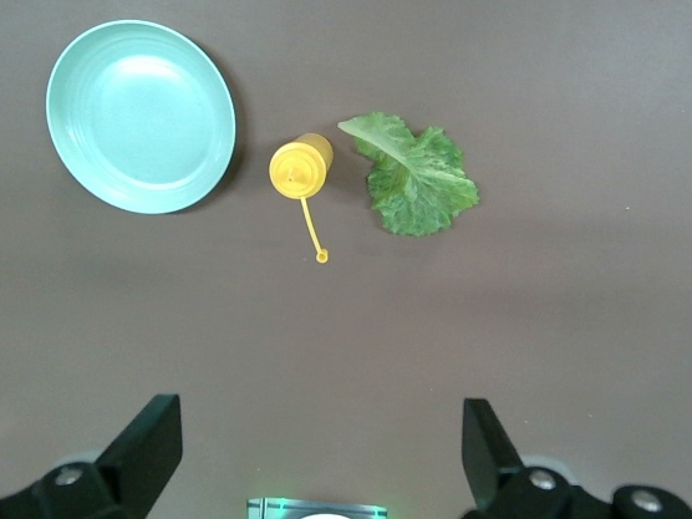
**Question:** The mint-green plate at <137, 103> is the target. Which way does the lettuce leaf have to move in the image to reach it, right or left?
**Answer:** left

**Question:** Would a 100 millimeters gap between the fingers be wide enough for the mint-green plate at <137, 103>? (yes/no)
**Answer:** no

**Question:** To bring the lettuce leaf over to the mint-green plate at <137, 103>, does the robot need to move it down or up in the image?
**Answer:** up

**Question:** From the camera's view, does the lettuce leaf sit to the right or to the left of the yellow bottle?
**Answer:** right

